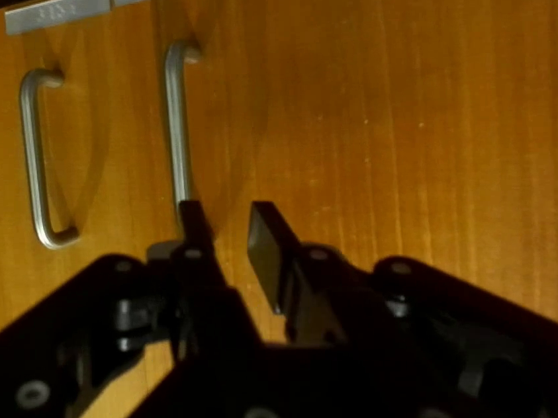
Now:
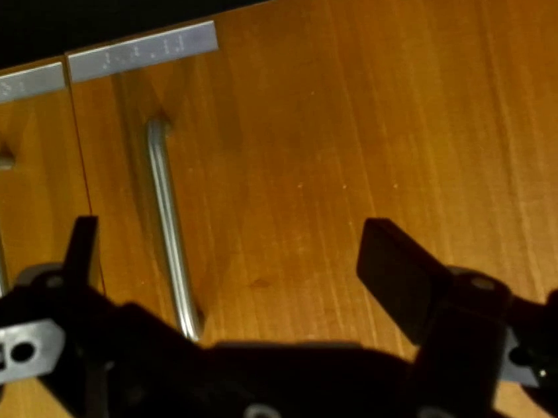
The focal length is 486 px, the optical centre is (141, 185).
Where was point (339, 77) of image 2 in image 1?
[376, 4]
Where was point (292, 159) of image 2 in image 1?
[315, 90]
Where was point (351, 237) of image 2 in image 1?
[364, 174]
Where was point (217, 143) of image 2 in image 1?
[243, 71]
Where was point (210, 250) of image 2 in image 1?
[225, 174]
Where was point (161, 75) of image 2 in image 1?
[196, 0]
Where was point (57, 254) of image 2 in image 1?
[93, 166]
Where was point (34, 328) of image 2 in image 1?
moved
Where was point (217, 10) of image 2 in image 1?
out of view
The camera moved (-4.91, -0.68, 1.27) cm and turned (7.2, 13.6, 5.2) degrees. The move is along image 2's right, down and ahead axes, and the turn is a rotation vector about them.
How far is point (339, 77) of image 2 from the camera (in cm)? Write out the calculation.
Same point in image 1: (376, 4)
Lens distortion: small
With the camera's turn undone = (376, 4) rotated by (-7.2, -13.6, -5.2) degrees = (228, 68)
Shift in x = 228 - 339 = -111 px
Pixels from centre = 228 - 141 = 87 px
Depth = (focal length * move right - pixels from centre * move ahead) / shift = (486 * (-4.91) - 87 * 1.27) / (-111) = (-2386.26 - 110.49) / (-111) = -2496.75 / (-111) = 22.5 cm
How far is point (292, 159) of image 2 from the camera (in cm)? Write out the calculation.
Same point in image 1: (315, 90)
Lens distortion: small
With the camera's turn undone = (315, 90) rotated by (-7.2, -13.6, -5.2) degrees = (185, 146)
Shift in x = 185 - 292 = -107 px
Pixels from centre = 185 - 141 = 44 px
Depth = (focal length * move right - pixels from centre * move ahead) / shift = (486 * (-4.91) - 44 * 1.27) / (-107) = (-2386.26 - 55.88) / (-107) = -2442.14 / (-107) = 22.8 cm
